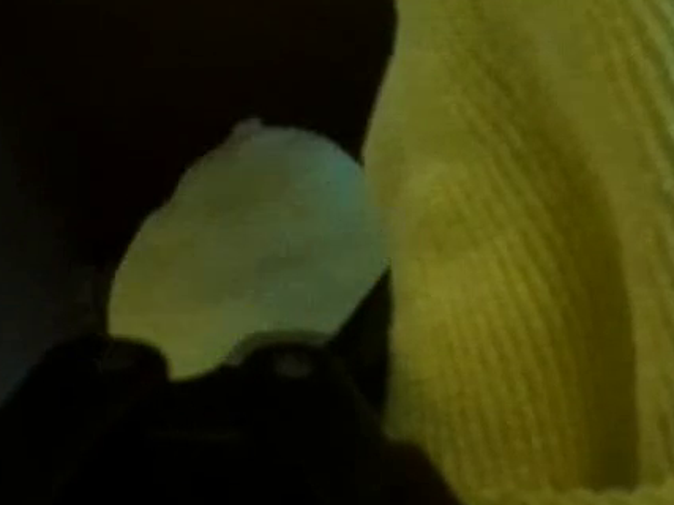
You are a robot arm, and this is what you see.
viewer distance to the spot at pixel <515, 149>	141 mm
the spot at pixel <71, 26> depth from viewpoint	439 mm
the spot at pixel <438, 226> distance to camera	146 mm
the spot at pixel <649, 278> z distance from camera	131 mm
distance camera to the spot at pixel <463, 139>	143 mm
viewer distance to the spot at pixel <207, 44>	453 mm
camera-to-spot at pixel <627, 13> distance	125 mm
